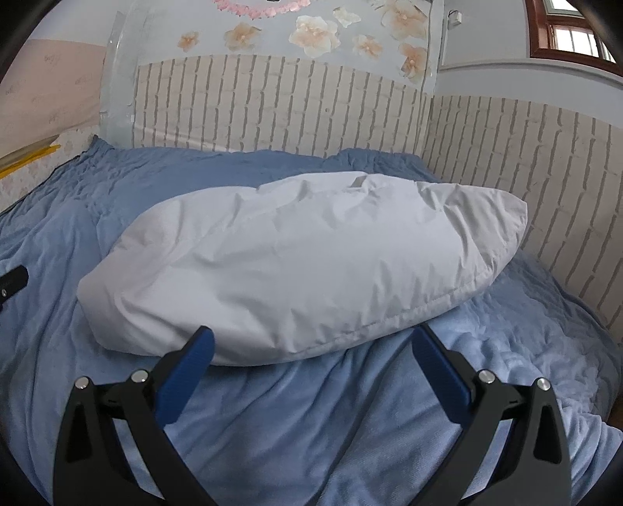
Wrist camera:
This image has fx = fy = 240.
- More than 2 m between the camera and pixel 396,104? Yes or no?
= No
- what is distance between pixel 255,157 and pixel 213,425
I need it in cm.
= 110.4
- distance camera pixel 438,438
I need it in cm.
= 12.5
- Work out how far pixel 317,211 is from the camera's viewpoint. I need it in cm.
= 23.9
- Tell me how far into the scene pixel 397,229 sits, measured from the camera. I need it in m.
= 0.227
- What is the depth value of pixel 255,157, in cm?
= 105.6
